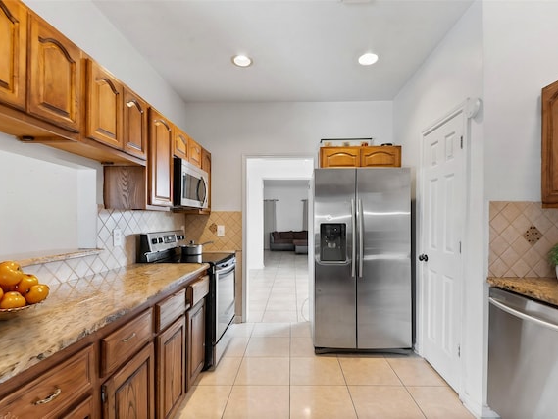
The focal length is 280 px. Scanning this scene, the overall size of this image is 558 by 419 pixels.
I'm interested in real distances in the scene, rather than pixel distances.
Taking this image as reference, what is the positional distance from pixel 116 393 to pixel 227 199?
2516 mm

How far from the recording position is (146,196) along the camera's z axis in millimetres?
2047

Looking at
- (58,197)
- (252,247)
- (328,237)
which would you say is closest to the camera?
(58,197)

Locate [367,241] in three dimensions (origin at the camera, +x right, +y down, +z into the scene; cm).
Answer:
(83, 30, 261)

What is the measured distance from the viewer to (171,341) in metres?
1.72

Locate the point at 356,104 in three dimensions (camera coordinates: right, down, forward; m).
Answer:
(0.95, -1.28, 3.43)

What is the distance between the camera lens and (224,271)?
264 cm

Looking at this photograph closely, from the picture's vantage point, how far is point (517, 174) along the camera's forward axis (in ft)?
5.69

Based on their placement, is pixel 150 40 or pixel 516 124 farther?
pixel 150 40

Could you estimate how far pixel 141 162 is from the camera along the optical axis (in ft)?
6.56

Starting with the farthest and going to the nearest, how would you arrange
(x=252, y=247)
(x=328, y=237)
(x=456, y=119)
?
(x=252, y=247) > (x=328, y=237) > (x=456, y=119)

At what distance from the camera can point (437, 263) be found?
2.28 m

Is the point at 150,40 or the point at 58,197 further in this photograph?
the point at 150,40

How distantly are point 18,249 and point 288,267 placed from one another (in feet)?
19.6

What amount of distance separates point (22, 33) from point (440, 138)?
2.58m

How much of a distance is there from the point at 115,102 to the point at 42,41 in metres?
0.49

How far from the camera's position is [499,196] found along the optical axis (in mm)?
1735

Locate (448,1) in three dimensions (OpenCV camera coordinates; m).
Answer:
(1.12, -1.37, 1.82)

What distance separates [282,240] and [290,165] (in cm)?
389

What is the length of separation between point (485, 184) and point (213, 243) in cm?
283

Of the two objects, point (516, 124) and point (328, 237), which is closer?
point (516, 124)

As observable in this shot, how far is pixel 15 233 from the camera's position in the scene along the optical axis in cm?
146

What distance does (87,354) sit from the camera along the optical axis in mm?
1061
